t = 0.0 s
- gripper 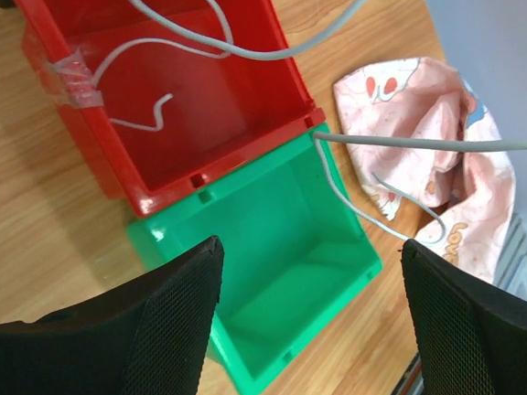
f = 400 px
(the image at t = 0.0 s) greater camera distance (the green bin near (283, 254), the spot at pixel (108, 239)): The green bin near (283, 254)
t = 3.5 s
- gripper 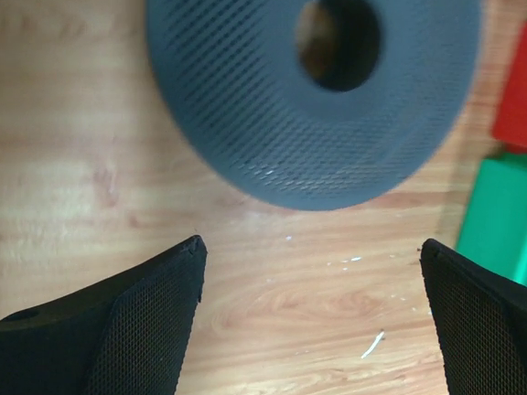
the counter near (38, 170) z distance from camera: 26cm
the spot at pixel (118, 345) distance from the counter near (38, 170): 20cm
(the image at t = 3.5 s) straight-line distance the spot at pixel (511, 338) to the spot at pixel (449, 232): 32cm
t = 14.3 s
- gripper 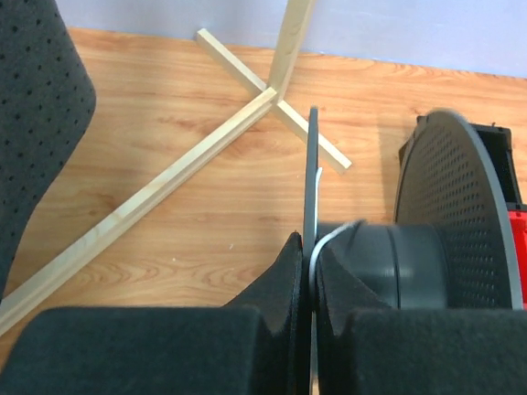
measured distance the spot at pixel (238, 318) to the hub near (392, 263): 16cm
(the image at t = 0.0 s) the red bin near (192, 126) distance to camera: 30cm
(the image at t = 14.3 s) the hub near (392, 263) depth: 18cm
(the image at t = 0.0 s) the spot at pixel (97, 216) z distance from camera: 26cm
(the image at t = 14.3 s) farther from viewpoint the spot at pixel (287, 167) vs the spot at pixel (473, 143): The spot at pixel (287, 167)
